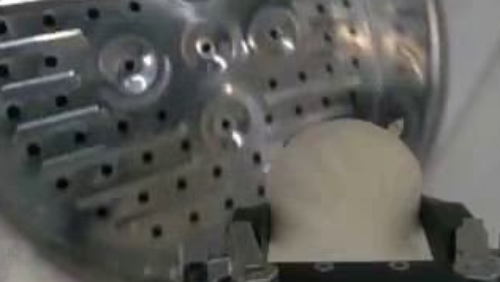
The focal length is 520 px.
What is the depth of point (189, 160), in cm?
33.3
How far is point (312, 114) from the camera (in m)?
0.375
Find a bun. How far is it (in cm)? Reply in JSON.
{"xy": [345, 181], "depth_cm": 21.9}
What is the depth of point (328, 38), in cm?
37.9
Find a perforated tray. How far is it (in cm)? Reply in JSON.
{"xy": [155, 62], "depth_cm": 32.5}
